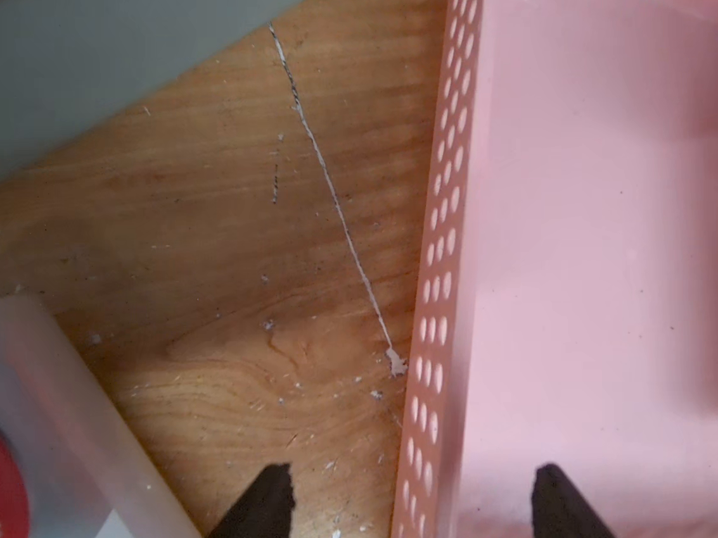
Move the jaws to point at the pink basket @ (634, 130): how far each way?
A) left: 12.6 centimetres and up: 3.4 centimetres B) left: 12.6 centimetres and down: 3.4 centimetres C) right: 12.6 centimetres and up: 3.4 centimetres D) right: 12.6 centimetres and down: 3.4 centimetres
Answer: C
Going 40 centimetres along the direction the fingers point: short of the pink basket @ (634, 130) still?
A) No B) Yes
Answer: A
